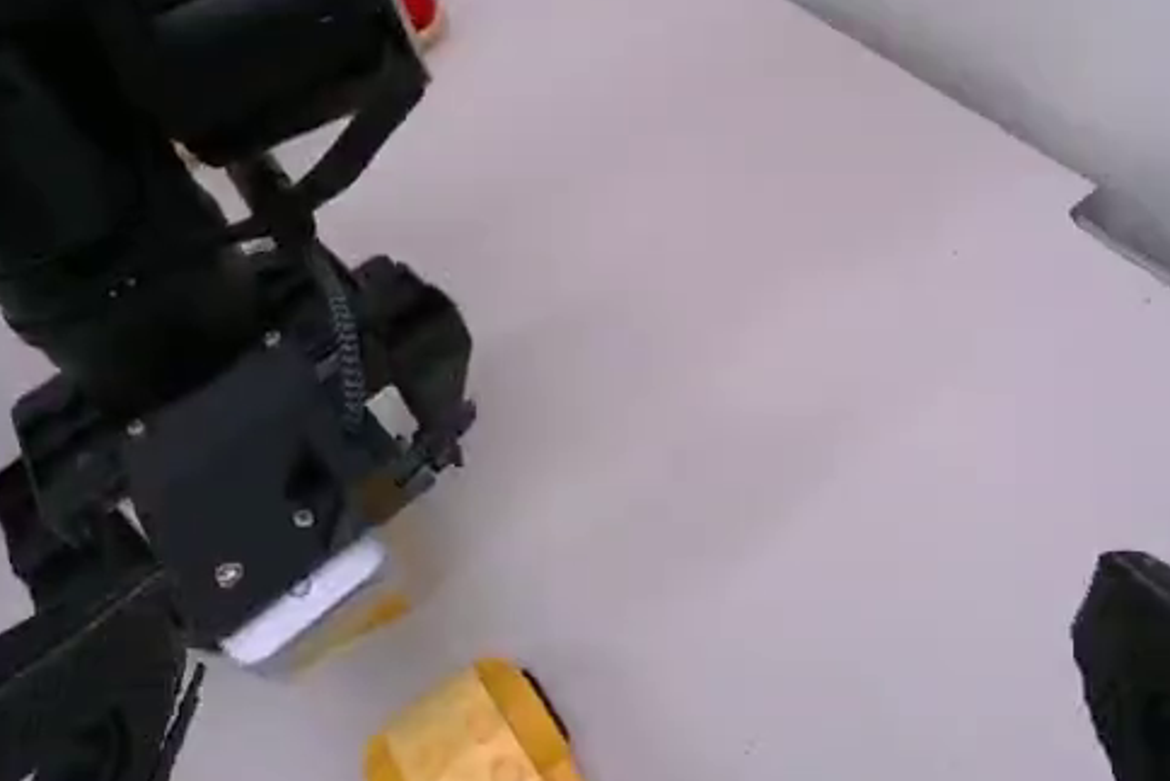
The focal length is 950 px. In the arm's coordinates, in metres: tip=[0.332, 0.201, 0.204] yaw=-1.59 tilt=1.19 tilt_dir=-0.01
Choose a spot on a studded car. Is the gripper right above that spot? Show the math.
Studded car: pixel (489, 758)
Going straight down, the gripper lands: below the image
Offset right in the image ~ -0.048 m
Offset up in the image ~ 0.039 m
Image right, in the arm's axes = (cos(yaw), sin(yaw)) = (cos(-1.59), sin(-1.59)) = (-0.019, -1.000)
Image up, in the arm's axes = (-sin(yaw), cos(yaw)) = (1.000, -0.019)
Move = offset right * image right + offset up * image up = -0.048 * (-0.019, -1.000) + 0.039 * (1.000, -0.019) = (0.040, 0.047) m
Target = tip + move = (0.332, 0.201) + (0.040, 0.047) = (0.372, 0.248) m
Distance to move = sqrt(0.040**2 + 0.047**2) = 0.062 m
Lined up (within 0.02 m)? 0.062 >= 0.02, so no
